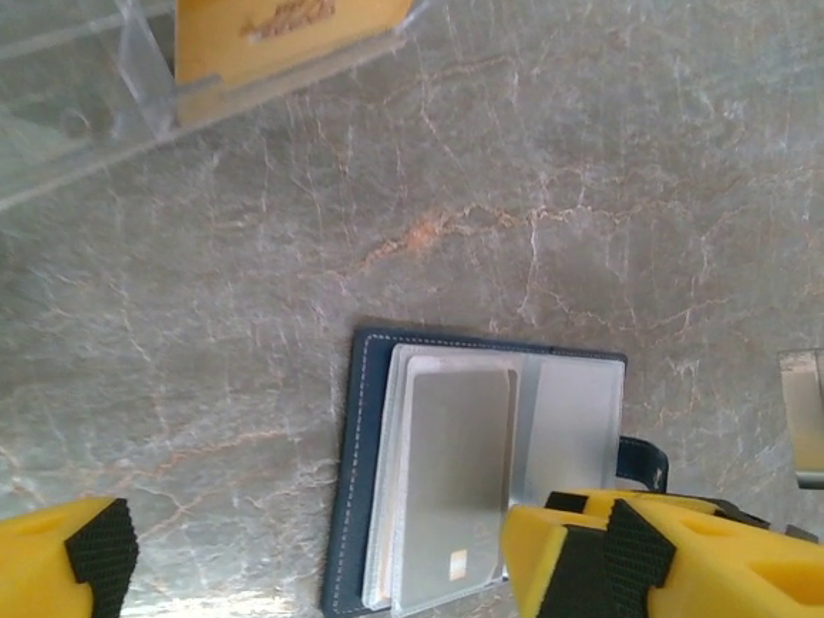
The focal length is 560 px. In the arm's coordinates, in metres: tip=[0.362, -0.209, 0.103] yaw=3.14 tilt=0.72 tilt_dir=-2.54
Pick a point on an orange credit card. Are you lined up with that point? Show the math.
Orange credit card: pixel (291, 19)
Going straight down, the gripper lands at: (195, 421)
Gap right in the picture ~ 0.020 m
Gap up in the picture ~ 0.110 m
Picture right, in the arm's axes = (cos(yaw), sin(yaw)) = (cos(3.14), sin(3.14)) = (-1.000, 0.002)
Picture up, in the arm's axes = (-sin(yaw), cos(yaw)) = (-0.002, -1.000)
Move = gap right * picture right + gap up * picture up = 0.020 * (-1.000, 0.002) + 0.110 * (-0.002, -1.000) = (-0.020, -0.110) m
New position = tip + move = (0.362, -0.209) + (-0.020, -0.110) = (0.342, -0.319) m
Distance to move = sqrt((-0.020)**2 + (-0.110)**2) = 0.112 m
Lined up (within 0.02 m)? 0.112 >= 0.02, so no
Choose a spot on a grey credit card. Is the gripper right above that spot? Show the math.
Grey credit card: pixel (454, 462)
Going straight down, the gripper lands at: (195, 421)
Gap right in the picture ~ 0.095 m
Gap up in the picture ~ -0.030 m
Picture right, in the arm's axes = (cos(yaw), sin(yaw)) = (cos(3.14), sin(3.14)) = (-1.000, 0.002)
Picture up, in the arm's axes = (-sin(yaw), cos(yaw)) = (-0.002, -1.000)
Move = gap right * picture right + gap up * picture up = 0.095 * (-1.000, 0.002) + (-0.030) * (-0.002, -1.000) = (-0.095, 0.030) m
New position = tip + move = (0.362, -0.209) + (-0.095, 0.030) = (0.267, -0.179) m
Distance to move = sqrt((-0.095)**2 + 0.030**2) = 0.100 m
Lined up (within 0.02 m)? 0.100 >= 0.02, so no
